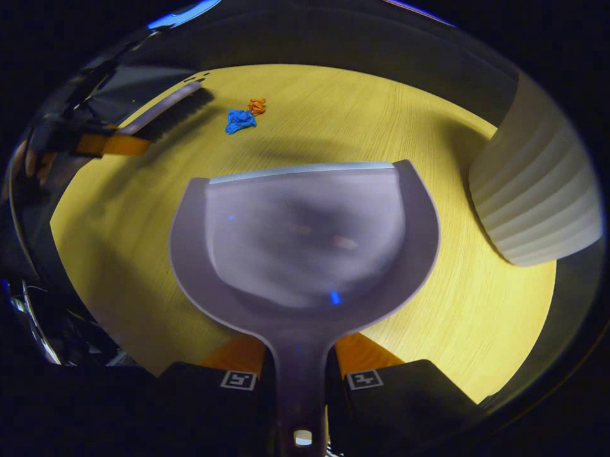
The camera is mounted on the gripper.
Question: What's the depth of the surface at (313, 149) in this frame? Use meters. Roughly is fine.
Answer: 0.22 m

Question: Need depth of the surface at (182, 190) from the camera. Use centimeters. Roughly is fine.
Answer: 21 cm

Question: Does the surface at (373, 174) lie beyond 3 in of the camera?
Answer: yes

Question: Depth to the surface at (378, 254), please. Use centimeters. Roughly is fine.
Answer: 16 cm

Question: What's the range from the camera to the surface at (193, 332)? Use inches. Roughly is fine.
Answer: 6 in

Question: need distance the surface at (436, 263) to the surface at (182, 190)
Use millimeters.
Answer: 288 mm

